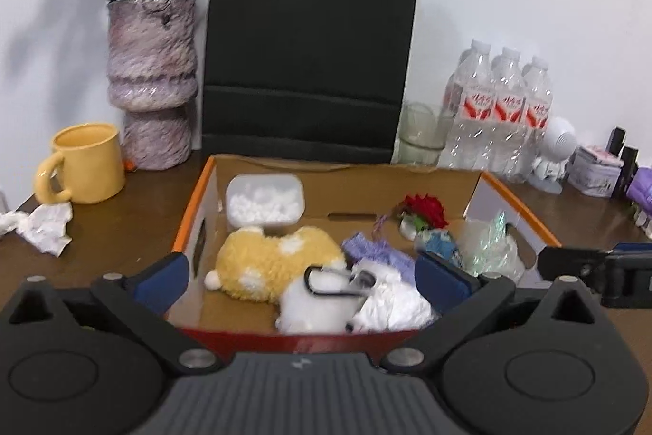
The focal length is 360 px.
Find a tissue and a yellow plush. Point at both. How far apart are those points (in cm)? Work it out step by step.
Tissue: pixel (44, 227), depth ~ 30.7 cm
Yellow plush: pixel (255, 268), depth ~ 26.2 cm
Offset in the image plane ~ 24.3 cm
Depth offset = 30.7 - 26.2 = 4.5 cm
Total distance = sqrt(offset in the image plane**2 + depth offset**2) = sqrt(24.3**2 + 4.5**2) = 24.7 cm
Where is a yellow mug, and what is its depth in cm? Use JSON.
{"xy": [86, 160], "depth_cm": 36.6}
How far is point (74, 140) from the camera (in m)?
0.415
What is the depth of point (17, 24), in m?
0.480
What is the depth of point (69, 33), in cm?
50.0
